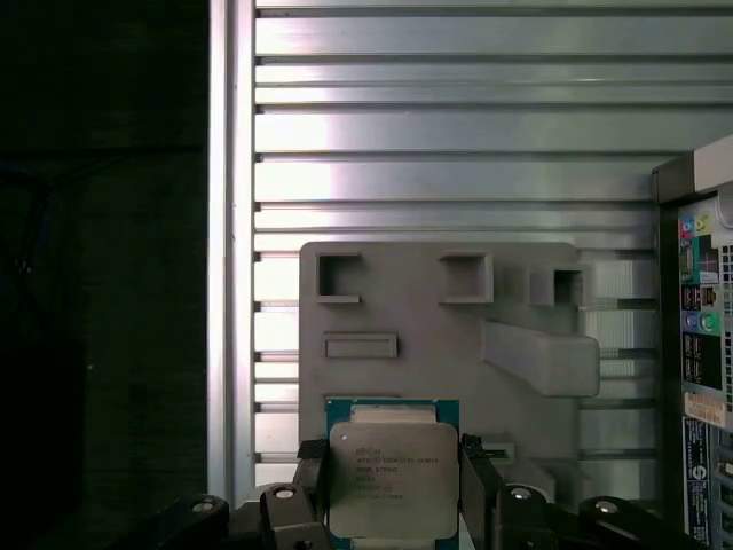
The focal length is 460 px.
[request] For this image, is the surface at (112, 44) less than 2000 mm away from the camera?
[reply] Yes.
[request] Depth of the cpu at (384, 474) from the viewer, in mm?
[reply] 149 mm.
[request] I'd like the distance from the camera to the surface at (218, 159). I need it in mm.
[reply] 363 mm.
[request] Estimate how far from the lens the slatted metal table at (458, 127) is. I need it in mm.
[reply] 365 mm.
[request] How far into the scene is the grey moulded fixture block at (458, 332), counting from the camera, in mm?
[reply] 353 mm.
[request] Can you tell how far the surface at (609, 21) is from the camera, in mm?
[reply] 366 mm.
